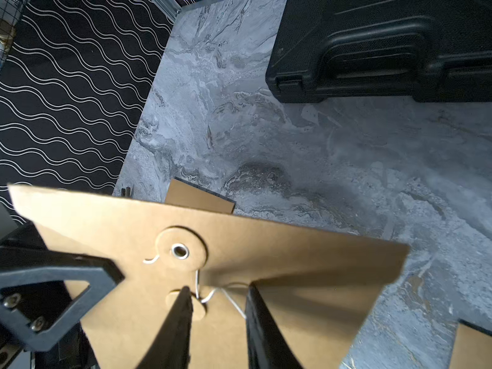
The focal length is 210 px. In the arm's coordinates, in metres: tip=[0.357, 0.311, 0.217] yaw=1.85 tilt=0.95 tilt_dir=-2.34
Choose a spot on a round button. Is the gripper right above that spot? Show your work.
Round button: pixel (180, 246)
Spot straight below the gripper: (220, 298)
Gap right in the image ~ -0.007 m
Gap up in the image ~ 0.021 m
Image right, in the arm's axes = (cos(yaw), sin(yaw)) = (cos(1.85), sin(1.85)) = (-0.276, 0.961)
Image up, in the arm's axes = (-sin(yaw), cos(yaw)) = (-0.961, -0.276)
Move = gap right * image right + gap up * image up = -0.007 * (-0.276, 0.961) + 0.021 * (-0.961, -0.276) = (-0.018, -0.013) m
Goal = tip + move = (0.357, 0.311) + (-0.018, -0.013) = (0.339, 0.298) m
Distance to move = sqrt((-0.018)**2 + (-0.013)**2) = 0.022 m
Lined up (within 0.02 m)? 0.022 >= 0.02, so no
